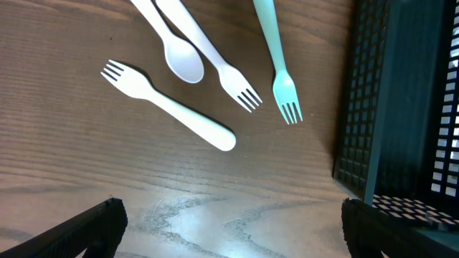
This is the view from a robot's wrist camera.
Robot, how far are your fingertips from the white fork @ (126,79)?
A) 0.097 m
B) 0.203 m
B)
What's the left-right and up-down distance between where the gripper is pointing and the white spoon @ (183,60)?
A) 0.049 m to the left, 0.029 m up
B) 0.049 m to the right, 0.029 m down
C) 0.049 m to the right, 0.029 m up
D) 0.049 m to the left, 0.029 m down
A)
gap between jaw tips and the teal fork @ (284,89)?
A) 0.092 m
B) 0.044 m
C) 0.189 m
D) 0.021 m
C)
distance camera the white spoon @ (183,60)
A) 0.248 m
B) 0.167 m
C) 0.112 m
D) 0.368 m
A)
